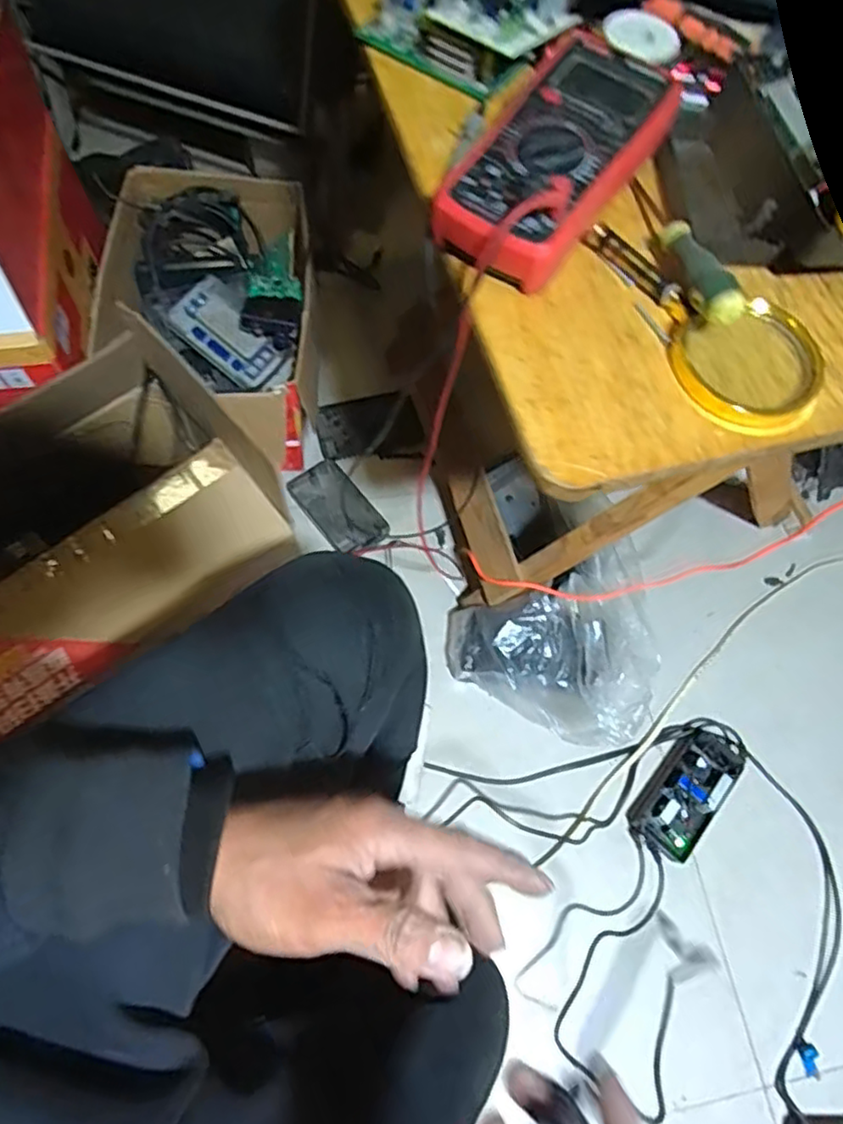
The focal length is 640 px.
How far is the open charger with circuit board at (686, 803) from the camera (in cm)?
81.5
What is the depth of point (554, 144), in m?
0.39
